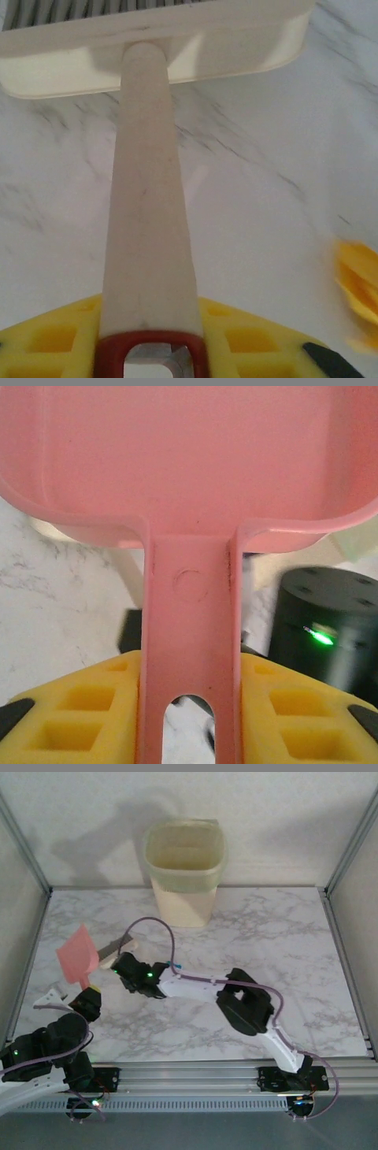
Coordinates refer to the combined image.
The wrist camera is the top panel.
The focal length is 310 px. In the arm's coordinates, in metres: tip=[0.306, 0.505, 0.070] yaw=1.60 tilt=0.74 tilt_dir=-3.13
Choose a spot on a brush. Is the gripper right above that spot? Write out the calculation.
Brush: at (148, 182)
Spot straight below the gripper: (152, 311)
Gap right in the image ≈ -0.001 m
Gap up in the image ≈ 0.036 m
Image right, in the arm's axes = (cos(yaw), sin(yaw)) = (cos(1.60), sin(1.60)) = (-0.029, 1.000)
Image up, in the arm's axes = (-sin(yaw), cos(yaw)) = (-1.000, -0.029)
Move = gap right × image right + gap up × image up = -0.001 × (-0.029, 1.000) + 0.036 × (-1.000, -0.029) = (-0.036, -0.002) m
New position = tip + move = (0.306, 0.505) + (-0.036, -0.002) = (0.270, 0.503) m
Length of the move = √((-0.036)² + (-0.002)²) = 0.036 m
Lined up (within 0.02 m)? 0.036 ≥ 0.02, so no
